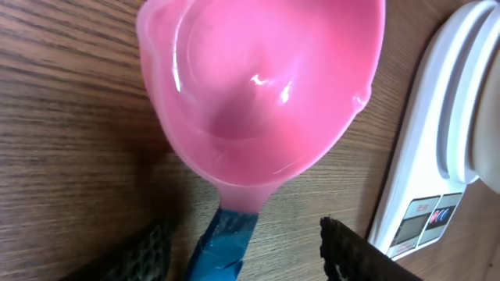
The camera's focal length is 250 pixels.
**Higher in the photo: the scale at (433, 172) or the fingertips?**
In the photo, the scale at (433, 172) appears higher than the fingertips.

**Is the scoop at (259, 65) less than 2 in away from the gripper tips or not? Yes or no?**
No

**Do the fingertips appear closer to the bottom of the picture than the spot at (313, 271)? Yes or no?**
No.

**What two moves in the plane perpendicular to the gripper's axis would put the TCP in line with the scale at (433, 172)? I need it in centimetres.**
Move the gripper 14.3 cm right and 3.6 cm down.

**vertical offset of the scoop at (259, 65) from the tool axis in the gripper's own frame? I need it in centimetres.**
Move the gripper 5.5 cm up.

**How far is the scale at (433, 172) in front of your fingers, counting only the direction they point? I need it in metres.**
Close to 0.094 m.

